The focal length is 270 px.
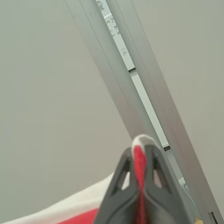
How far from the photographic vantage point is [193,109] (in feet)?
1.214

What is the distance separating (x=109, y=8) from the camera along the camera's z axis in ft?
1.241

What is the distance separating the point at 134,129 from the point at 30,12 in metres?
0.225

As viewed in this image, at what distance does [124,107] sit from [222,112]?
0.137 meters

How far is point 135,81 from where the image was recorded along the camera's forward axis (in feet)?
1.259

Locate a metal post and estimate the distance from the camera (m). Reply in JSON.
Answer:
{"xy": [116, 59], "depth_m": 0.385}

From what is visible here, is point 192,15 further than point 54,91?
No

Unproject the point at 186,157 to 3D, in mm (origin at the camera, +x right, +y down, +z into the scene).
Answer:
(111, 67, 383)

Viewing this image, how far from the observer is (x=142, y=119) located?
0.389 meters

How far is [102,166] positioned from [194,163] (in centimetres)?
14.0

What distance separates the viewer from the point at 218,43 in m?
0.348

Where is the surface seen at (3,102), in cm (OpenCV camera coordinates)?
(-16.9, -1.4, 43.9)

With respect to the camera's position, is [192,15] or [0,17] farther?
[0,17]

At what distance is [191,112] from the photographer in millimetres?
371

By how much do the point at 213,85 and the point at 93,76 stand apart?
0.548ft

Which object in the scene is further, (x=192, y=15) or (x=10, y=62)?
(x=10, y=62)

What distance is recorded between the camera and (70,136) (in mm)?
420

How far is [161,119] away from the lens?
383 millimetres
